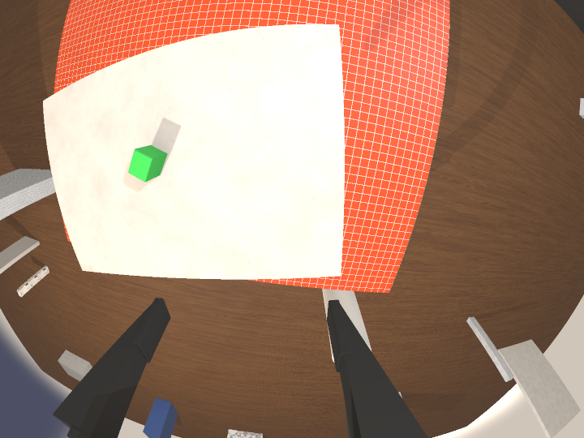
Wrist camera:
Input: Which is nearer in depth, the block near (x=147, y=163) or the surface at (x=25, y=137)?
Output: The block near (x=147, y=163).
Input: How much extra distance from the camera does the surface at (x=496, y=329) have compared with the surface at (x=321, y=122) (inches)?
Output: 48 inches.
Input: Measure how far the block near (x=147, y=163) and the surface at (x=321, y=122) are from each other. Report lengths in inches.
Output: 10 inches.
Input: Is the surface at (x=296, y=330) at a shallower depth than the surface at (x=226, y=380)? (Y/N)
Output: Y.
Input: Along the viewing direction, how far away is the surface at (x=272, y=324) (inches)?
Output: 56 inches.
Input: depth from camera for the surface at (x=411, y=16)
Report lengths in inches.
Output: 10 inches.
